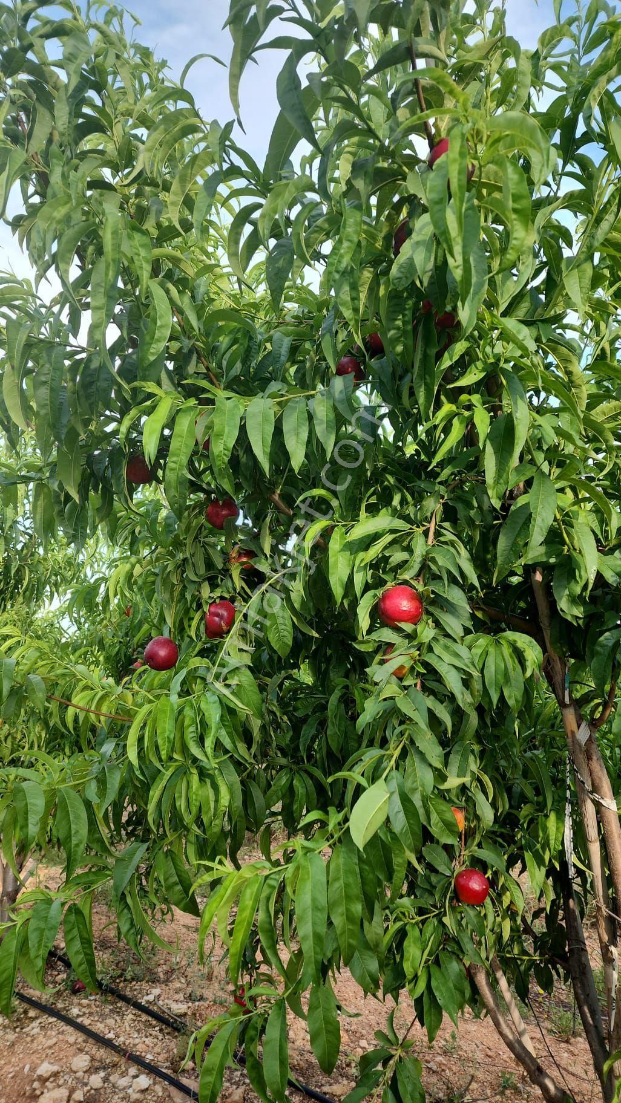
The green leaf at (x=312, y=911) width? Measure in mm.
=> 40 mm
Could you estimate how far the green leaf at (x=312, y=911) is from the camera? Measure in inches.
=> 41.5 in
